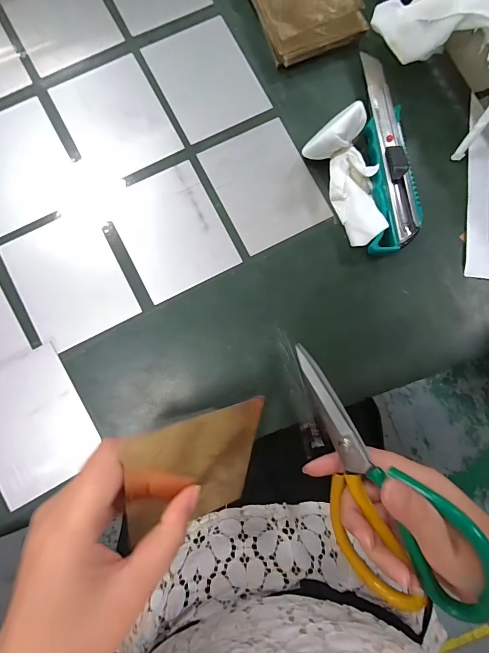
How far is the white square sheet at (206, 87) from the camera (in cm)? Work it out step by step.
Endpoints: (181, 31), (232, 126)
Real size: about 9.4 cm
Size in the image = sqrt((232 - 181)^2 + (126 - 31)^2) = 108 px
Focal length: about 340 px
Depth = focal length * real size / size in the image = 340 * 9.4 / 108 = 29.6 cm
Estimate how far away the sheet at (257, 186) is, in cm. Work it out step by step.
Endpoints: (238, 135), (292, 236)
Real size: about 9.7 cm
Size in the image = sqrt((292 - 238)^2 + (236 - 135)^2) = 115 px
Depth = focal length * real size / size in the image = 340 * 9.7 / 115 = 28.7 cm
